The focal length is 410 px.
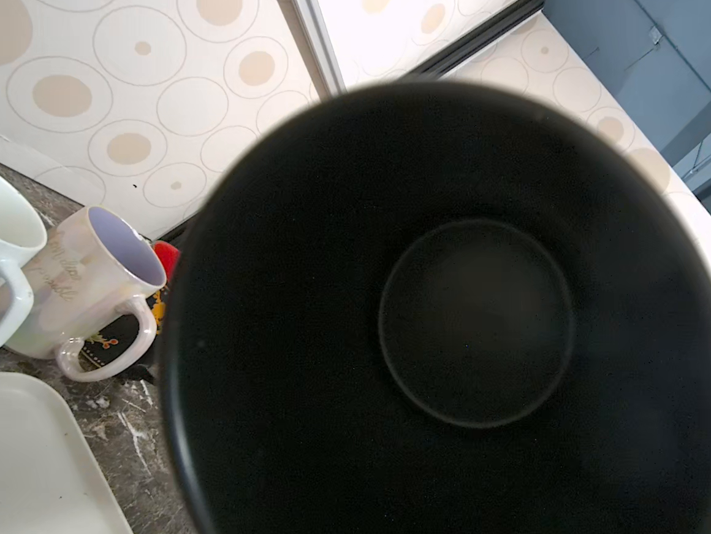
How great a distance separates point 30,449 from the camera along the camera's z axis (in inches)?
14.15

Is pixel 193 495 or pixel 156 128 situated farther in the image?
pixel 156 128

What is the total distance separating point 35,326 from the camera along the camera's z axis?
1.323ft

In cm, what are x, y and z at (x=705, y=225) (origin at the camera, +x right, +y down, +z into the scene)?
(70.0, -8.2, 71.5)

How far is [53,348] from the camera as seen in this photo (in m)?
0.420

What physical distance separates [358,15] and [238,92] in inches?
9.06

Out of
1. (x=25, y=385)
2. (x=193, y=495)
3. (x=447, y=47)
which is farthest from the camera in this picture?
(x=447, y=47)

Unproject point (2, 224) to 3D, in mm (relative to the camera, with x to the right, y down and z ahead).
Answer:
(-272, -28, 394)

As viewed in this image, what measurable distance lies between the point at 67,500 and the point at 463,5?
91.7cm

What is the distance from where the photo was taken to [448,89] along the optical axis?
2.70 inches

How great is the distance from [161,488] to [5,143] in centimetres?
45.1

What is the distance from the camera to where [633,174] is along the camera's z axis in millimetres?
56

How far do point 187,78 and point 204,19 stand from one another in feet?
0.284

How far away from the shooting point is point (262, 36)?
0.676 metres

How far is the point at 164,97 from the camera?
26.81 inches

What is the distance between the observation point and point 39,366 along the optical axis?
0.430 m

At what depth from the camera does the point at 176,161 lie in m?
0.778

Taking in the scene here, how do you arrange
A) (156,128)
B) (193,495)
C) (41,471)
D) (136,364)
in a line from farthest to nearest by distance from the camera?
(156,128) > (136,364) > (41,471) > (193,495)

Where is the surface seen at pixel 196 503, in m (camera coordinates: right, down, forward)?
(-0.023, 0.033, 0.065)

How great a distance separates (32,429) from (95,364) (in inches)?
4.72

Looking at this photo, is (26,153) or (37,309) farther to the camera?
(26,153)

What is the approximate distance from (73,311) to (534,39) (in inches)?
37.54

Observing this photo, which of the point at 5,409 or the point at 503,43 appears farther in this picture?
the point at 503,43
